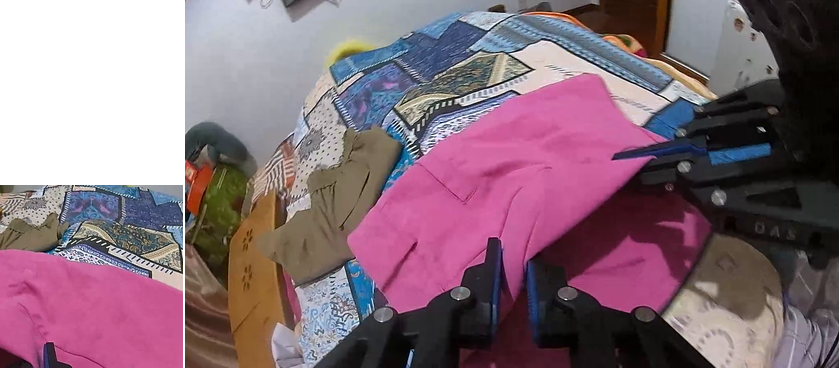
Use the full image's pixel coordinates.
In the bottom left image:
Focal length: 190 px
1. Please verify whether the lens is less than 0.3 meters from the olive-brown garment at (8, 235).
no
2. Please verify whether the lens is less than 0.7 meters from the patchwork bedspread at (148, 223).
yes
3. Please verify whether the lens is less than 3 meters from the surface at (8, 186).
yes
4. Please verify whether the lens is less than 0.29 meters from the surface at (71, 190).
no
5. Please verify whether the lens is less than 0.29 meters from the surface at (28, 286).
yes
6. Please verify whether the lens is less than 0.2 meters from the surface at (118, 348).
yes
